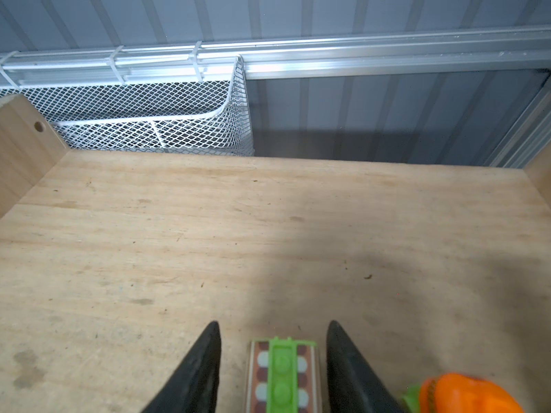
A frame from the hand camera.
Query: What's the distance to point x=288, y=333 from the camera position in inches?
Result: I'd estimate 4.4 in.
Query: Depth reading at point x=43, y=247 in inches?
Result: About 6.0 in from the camera.
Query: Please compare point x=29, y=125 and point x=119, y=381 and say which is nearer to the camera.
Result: Point x=119, y=381 is closer.
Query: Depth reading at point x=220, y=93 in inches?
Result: The camera is 11.1 in from point x=220, y=93.
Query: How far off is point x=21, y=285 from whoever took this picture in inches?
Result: It's 5.4 in away.
